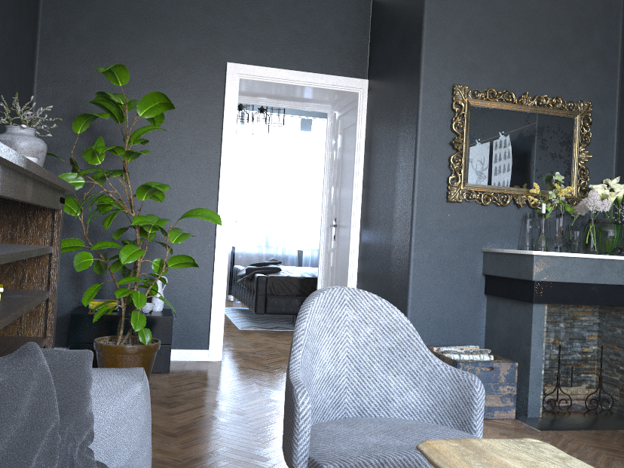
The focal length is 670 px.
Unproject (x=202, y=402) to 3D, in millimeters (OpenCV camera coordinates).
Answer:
(-621, 956, 3815)

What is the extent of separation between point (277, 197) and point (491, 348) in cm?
588

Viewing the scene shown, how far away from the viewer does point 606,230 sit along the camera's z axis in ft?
14.1

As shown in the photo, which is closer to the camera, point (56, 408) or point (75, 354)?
point (56, 408)

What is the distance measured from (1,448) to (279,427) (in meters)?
2.39

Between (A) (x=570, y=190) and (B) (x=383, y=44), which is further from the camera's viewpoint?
(B) (x=383, y=44)

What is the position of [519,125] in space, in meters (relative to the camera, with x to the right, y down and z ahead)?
(1.39, -0.73, 4.44)

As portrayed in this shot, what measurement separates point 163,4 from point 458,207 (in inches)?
105

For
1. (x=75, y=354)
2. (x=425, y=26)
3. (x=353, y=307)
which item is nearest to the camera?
(x=75, y=354)

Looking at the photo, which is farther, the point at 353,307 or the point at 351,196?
the point at 351,196

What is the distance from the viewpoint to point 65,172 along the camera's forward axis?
16.0ft

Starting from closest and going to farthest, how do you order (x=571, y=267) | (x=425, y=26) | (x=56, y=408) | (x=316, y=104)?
(x=56, y=408)
(x=571, y=267)
(x=425, y=26)
(x=316, y=104)

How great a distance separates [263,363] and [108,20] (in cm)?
280

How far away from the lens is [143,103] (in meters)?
3.87

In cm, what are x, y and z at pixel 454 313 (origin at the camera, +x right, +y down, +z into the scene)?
(93, 52, 436)

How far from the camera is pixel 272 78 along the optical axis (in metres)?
5.19

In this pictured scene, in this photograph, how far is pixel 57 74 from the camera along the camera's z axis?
4.85 meters

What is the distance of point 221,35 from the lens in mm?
5125

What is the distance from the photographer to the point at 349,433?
1.90m

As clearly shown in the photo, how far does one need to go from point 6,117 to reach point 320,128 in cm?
712

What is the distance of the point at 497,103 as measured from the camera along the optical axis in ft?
14.4

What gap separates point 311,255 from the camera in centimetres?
994

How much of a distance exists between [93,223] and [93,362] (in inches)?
41.8
